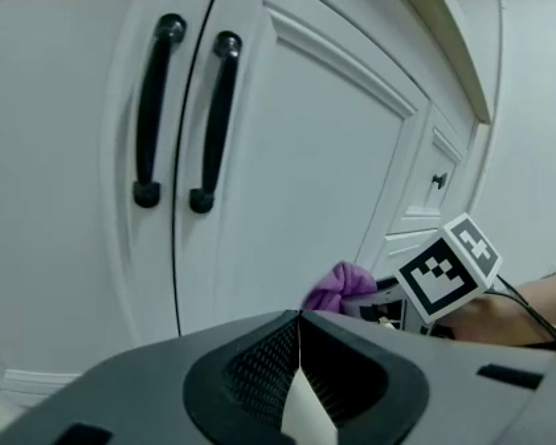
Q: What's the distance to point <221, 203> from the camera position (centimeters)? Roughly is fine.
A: 15 cm
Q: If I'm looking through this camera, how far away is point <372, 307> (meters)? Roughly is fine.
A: 0.21 m
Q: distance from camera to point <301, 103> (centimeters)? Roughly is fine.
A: 14 cm
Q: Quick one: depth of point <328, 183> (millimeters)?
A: 194 mm
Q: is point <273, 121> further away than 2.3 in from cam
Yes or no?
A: yes
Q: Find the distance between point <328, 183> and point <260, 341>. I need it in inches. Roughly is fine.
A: 6 in
